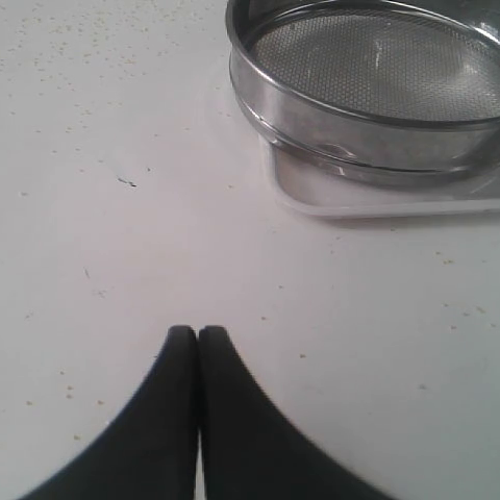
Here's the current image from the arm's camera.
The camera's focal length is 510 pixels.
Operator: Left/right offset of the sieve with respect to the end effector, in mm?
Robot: right by 131 millimeters
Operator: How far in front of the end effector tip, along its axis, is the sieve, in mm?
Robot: 247 millimeters
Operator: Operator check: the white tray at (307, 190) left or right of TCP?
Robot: right
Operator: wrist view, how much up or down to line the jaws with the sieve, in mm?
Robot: up by 35 millimeters
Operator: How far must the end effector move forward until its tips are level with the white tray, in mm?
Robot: 194 millimeters
